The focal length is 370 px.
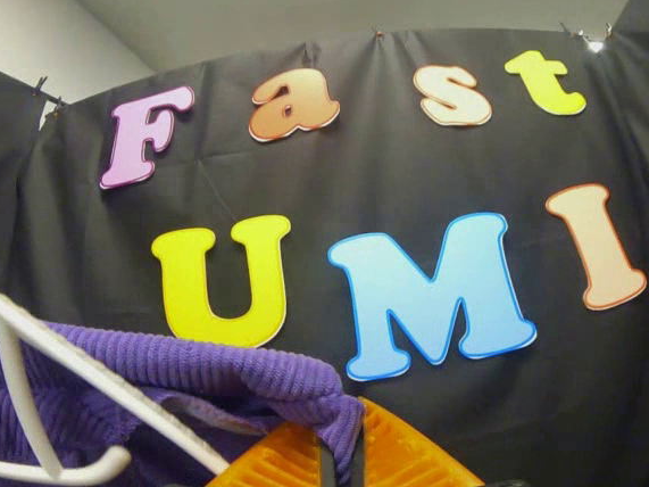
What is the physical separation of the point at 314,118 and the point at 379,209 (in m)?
0.31

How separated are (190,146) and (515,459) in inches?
42.41

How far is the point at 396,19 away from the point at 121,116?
210.2 cm

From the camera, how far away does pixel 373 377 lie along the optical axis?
0.61 metres

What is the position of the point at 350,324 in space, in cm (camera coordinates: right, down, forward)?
(4.7, 17.1, 65.5)

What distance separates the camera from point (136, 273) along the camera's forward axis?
2.469 feet

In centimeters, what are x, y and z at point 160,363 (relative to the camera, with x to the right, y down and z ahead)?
(-5.1, 4.3, 10.0)

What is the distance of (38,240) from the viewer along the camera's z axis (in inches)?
29.54

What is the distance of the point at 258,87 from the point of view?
880 mm

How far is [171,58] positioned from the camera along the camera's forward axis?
214.5 cm

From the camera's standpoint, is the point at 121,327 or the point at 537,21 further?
the point at 537,21

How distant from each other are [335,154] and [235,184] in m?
0.24

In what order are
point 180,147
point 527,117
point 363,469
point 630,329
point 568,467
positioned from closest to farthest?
1. point 363,469
2. point 568,467
3. point 630,329
4. point 527,117
5. point 180,147

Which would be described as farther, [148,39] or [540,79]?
[148,39]

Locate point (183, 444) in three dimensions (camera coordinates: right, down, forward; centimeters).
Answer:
(-4.3, 6.9, 8.8)

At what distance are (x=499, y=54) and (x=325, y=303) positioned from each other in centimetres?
90.3

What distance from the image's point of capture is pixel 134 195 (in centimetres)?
81.3

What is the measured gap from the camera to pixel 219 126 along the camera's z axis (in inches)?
33.64

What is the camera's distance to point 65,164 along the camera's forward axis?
0.85 m

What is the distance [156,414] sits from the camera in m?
0.09

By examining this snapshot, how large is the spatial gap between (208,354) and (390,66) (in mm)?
956

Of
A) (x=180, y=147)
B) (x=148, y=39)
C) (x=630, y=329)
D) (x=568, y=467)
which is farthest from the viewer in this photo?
(x=148, y=39)

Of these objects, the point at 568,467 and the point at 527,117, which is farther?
the point at 527,117
